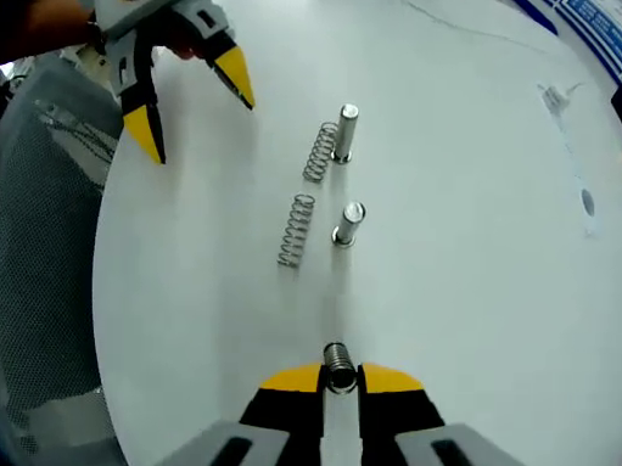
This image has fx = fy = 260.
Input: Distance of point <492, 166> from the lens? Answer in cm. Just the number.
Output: 20.2
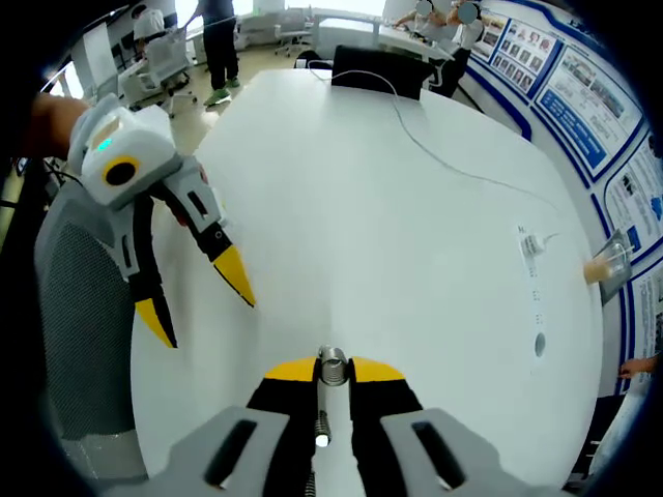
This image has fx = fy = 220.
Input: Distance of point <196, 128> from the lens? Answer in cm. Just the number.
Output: 144.5
